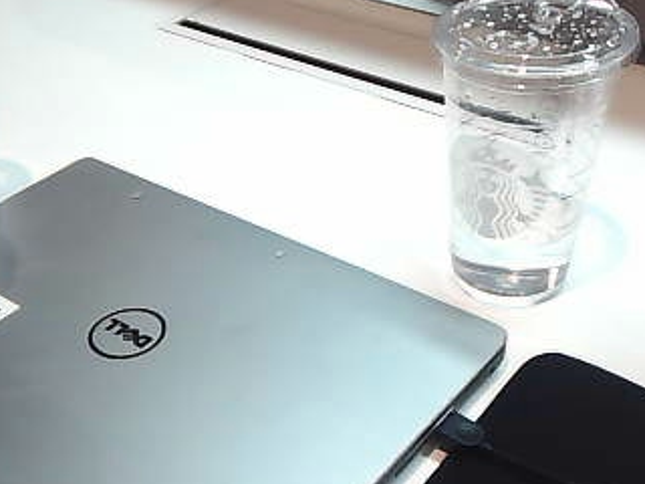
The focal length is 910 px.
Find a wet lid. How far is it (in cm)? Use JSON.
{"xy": [545, 29], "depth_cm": 43.2}
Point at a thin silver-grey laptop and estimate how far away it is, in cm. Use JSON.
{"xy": [160, 388], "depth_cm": 43.9}
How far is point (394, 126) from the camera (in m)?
0.67
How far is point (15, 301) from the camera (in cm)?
49.6
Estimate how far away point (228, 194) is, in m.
0.61
